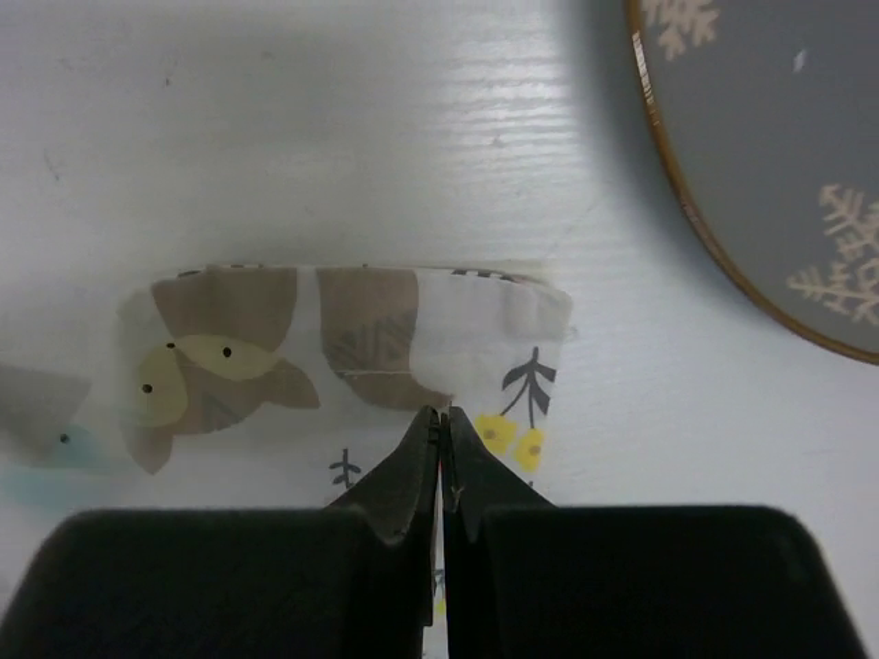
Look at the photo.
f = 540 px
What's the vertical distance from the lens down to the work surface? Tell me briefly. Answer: The camera is at 13.3 centimeters.
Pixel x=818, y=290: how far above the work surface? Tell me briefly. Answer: Its height is 1.7 centimeters.
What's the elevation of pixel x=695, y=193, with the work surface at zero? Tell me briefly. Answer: It's 1.8 centimeters up.
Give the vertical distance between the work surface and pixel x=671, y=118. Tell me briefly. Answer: It's 1.6 centimeters up.
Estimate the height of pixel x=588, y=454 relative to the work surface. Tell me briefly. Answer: Its height is 0.0 centimeters.
